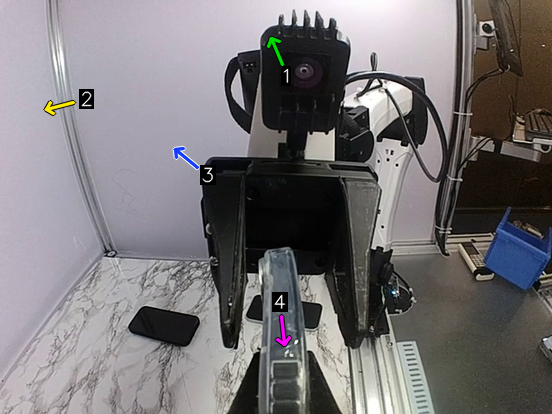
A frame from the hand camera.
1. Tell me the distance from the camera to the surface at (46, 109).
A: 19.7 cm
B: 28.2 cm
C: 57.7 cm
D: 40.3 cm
C
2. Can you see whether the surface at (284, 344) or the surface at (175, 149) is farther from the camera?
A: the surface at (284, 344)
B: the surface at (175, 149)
B
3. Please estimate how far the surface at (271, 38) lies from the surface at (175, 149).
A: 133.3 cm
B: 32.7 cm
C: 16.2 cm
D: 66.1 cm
D
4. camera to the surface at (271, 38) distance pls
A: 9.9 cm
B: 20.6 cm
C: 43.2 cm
A
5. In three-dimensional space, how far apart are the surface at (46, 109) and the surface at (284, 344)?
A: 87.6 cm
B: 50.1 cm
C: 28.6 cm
A
